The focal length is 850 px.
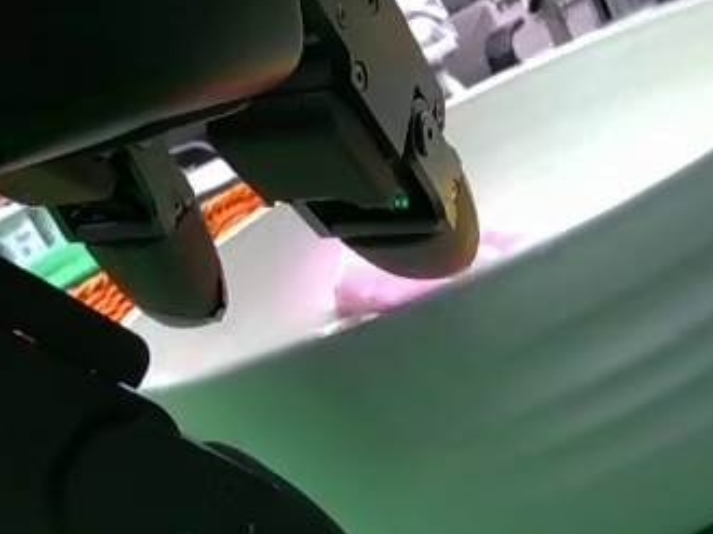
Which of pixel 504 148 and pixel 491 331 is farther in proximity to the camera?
pixel 504 148

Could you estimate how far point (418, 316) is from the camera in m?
0.126

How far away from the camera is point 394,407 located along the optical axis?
0.449 ft

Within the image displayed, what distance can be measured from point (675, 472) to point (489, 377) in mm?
43

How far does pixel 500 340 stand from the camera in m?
0.129

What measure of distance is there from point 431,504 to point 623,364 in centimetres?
4.3

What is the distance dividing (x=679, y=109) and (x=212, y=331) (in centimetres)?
16.2

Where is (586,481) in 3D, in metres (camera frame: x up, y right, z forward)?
(-0.037, 0.040, 0.146)

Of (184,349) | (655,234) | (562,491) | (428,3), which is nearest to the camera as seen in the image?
(655,234)

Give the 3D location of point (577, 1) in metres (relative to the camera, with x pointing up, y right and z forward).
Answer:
(0.944, 0.786, 3.084)

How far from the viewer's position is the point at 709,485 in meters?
0.155

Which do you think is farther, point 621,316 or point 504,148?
point 504,148

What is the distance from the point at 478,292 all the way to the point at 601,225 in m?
0.020

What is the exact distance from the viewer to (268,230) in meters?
0.297

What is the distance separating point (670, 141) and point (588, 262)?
0.533 feet

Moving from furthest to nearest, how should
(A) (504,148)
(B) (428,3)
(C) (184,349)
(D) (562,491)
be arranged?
(B) (428,3) > (A) (504,148) > (C) (184,349) > (D) (562,491)

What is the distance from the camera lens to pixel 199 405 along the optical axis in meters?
0.151

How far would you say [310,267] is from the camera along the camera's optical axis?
30.6 cm

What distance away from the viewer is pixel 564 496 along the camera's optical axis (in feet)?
0.485

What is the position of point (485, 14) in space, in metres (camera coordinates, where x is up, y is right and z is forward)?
(0.594, 0.301, 2.036)

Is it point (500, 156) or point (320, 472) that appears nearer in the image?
point (320, 472)

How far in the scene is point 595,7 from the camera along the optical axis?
302.3 cm

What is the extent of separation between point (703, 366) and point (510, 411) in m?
0.033
